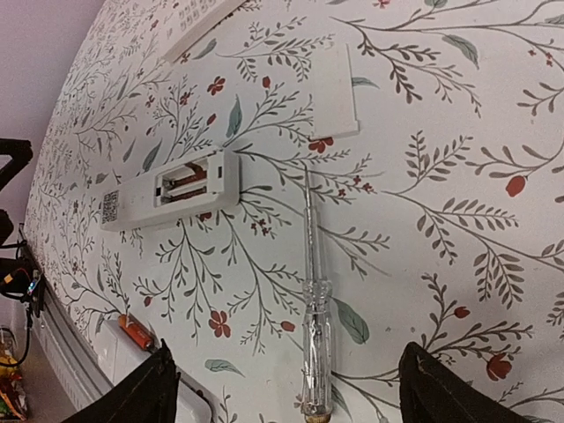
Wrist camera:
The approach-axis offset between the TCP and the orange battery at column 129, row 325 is 8.8 cm.
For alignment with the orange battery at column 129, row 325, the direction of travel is left.
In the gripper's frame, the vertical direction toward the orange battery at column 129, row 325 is down.
